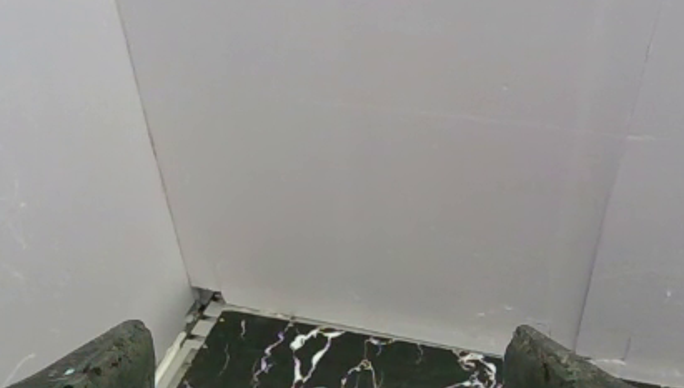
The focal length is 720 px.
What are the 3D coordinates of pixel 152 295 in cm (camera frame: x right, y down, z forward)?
(-18.7, 10.1, 70.5)

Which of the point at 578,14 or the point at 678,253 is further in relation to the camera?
the point at 678,253

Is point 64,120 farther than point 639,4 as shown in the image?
Yes

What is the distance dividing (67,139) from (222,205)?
0.17 meters

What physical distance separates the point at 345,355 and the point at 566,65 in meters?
0.33

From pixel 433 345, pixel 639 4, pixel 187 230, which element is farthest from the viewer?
pixel 187 230

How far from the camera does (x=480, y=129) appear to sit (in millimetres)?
563

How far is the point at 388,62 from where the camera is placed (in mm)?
556

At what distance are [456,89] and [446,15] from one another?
5.6 centimetres

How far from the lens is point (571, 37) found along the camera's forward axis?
50.4cm

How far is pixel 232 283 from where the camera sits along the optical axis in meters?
0.74

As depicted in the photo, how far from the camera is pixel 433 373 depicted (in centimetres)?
64.9

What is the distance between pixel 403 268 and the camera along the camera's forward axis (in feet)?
2.17

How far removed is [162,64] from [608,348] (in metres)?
0.46

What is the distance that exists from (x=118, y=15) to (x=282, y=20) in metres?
0.14

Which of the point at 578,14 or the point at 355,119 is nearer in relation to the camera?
the point at 578,14

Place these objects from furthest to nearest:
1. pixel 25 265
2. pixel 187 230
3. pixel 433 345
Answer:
pixel 187 230 → pixel 433 345 → pixel 25 265

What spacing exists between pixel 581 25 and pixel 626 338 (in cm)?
28.6

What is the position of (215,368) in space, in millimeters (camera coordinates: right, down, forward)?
(-120, 166, 671)

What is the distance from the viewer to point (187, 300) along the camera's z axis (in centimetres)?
76.7

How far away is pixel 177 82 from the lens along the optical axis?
0.63 m

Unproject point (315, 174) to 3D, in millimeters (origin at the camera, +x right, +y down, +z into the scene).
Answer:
(-23, -16, 634)

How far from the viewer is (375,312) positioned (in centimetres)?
70.0
